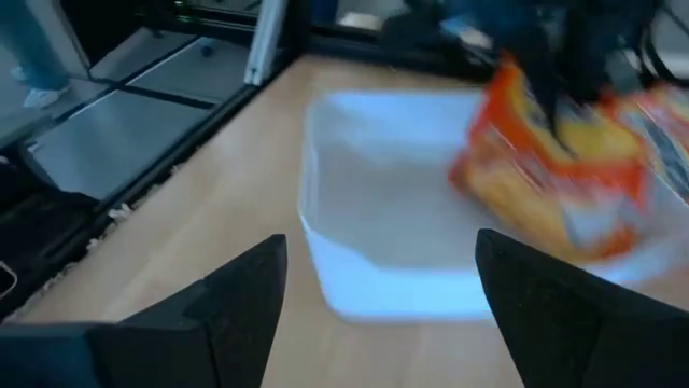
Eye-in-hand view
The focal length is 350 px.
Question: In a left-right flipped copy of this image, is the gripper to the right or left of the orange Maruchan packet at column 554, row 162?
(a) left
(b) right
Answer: b

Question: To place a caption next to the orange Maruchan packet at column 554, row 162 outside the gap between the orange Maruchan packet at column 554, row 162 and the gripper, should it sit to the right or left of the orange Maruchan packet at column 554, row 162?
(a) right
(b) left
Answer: a

